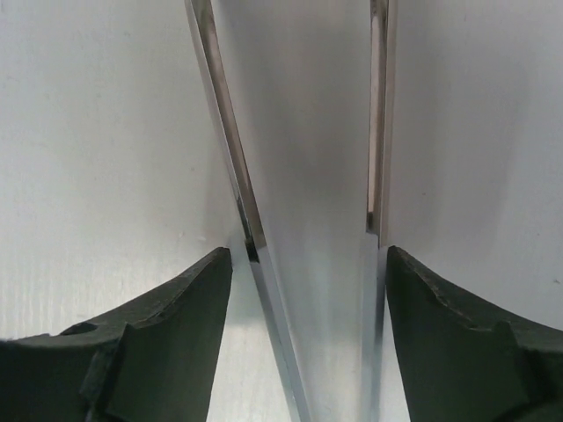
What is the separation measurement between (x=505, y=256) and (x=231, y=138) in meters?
0.118

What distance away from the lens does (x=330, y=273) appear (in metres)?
0.152

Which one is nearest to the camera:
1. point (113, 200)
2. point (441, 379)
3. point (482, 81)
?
point (441, 379)

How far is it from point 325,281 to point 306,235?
0.021 meters

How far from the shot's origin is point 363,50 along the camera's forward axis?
0.138 m

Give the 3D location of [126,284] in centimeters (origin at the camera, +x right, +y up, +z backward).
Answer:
(-6.3, -3.0, -16.1)

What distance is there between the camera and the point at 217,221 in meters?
0.154

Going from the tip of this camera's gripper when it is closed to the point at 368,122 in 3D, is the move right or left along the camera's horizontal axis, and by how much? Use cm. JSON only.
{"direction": "right", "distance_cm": 2.2}

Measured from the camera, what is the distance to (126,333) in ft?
0.227

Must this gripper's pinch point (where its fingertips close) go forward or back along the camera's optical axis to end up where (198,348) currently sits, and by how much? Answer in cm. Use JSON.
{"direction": "back", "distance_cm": 4.3}

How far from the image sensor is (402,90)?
0.456 ft

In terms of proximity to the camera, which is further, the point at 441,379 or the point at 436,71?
the point at 436,71

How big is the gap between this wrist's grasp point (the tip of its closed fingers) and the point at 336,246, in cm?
1.2

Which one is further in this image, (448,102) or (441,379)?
(448,102)

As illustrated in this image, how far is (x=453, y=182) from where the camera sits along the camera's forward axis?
14.2 centimetres

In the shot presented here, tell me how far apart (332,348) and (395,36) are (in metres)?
0.125

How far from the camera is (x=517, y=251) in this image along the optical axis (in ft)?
0.470

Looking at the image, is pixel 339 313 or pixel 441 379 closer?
pixel 441 379

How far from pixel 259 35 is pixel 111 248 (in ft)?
0.336

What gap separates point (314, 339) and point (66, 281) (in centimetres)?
10.6

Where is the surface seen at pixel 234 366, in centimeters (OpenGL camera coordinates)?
(-2.0, -6.6, -16.2)

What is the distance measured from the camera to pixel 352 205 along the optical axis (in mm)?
147

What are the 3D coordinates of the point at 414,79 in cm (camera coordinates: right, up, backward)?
(5.0, 4.9, -13.8)

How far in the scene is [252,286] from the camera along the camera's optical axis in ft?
0.513

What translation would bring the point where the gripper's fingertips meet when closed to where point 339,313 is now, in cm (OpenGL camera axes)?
(1.3, -2.5, -0.5)

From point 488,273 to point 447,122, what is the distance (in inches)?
2.47

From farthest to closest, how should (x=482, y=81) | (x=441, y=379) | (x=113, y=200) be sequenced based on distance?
1. (x=113, y=200)
2. (x=482, y=81)
3. (x=441, y=379)
